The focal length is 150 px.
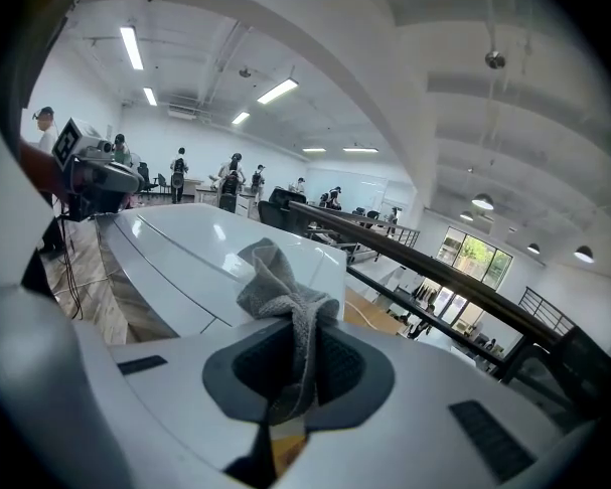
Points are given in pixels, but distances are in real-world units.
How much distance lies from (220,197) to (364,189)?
179.06 inches

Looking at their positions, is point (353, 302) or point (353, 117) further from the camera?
point (353, 117)

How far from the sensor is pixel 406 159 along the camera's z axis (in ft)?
6.977

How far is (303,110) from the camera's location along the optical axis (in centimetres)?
370.9

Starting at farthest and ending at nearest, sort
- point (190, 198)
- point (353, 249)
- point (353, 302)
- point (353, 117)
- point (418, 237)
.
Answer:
point (418, 237) > point (190, 198) > point (353, 117) > point (353, 249) > point (353, 302)

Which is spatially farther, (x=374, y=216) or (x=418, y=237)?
(x=418, y=237)

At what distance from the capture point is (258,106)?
3.777 metres

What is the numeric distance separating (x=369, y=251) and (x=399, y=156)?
68.64 inches

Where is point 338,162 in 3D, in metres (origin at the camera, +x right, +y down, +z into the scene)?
(1.273, -3.153, 5.378)

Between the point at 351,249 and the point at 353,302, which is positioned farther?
the point at 351,249

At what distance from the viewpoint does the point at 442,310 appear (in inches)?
207.60

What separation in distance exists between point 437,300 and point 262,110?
10.565m

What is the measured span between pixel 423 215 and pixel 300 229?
20.950 feet

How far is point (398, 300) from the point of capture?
66.4 centimetres

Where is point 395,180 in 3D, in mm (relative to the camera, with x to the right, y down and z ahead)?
(2853, -2030, 4242)

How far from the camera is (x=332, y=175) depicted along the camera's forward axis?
565.1 centimetres

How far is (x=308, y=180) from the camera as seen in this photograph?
20.375ft

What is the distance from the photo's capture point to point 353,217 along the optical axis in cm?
182.7

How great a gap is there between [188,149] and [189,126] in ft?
2.540

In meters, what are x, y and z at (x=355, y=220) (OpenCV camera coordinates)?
(0.640, -0.300, 1.878)

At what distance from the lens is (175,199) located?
11.936 ft

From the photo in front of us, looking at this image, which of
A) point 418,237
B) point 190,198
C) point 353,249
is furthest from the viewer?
point 418,237

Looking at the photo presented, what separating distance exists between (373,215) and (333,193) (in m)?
3.177
